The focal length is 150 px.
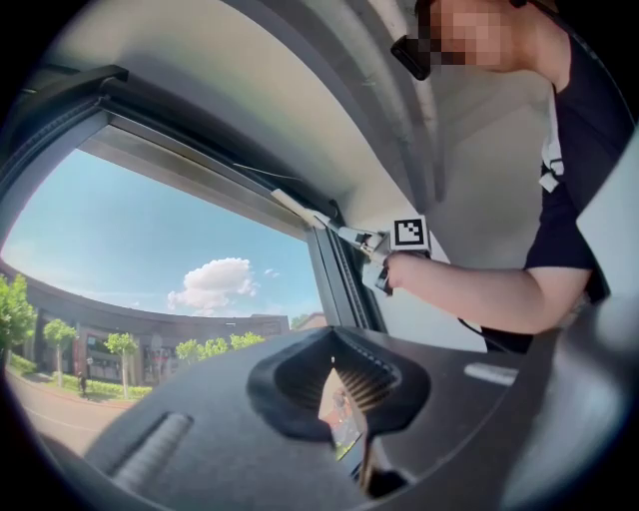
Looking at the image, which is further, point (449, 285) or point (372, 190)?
point (372, 190)

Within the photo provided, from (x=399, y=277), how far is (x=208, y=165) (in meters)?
0.510

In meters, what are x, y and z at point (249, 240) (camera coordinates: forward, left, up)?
(0.425, 0.226, 0.034)

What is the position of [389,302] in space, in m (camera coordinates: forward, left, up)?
(0.435, -0.203, -0.161)

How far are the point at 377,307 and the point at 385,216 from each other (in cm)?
31.2

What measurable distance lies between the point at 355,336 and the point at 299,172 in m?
0.554

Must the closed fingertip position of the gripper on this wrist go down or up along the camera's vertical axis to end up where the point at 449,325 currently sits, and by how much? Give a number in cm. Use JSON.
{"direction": "down", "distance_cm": 14.7}

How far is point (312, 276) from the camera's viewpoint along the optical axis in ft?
1.853

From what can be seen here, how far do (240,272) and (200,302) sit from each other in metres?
0.126

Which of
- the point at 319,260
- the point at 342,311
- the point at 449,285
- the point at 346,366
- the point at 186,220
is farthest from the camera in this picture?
the point at 319,260

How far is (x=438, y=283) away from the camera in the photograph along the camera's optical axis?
0.720 ft

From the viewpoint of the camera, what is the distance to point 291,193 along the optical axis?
0.436m

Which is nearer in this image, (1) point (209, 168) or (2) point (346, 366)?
(2) point (346, 366)

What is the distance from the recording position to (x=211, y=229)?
343mm

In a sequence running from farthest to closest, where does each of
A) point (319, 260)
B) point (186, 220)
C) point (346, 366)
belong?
1. point (319, 260)
2. point (186, 220)
3. point (346, 366)

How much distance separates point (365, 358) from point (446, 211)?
142.7 centimetres

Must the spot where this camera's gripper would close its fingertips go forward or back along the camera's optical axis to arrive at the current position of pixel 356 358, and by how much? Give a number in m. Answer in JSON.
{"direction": "back", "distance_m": 0.036}

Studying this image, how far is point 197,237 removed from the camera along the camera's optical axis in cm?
30.9

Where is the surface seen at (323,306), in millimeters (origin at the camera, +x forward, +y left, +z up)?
(522, 1, -199)

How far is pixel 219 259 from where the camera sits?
1.099 ft

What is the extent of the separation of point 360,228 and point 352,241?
25.3 centimetres

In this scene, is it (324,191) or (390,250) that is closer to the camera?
(390,250)

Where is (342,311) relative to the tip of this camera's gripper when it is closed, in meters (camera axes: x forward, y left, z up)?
(0.345, -0.050, -0.137)

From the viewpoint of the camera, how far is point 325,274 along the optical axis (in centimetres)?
53.3

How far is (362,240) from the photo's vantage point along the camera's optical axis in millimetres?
307

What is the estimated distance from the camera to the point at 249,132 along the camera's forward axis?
33.8 centimetres

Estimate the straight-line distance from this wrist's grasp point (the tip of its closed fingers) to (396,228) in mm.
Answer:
217
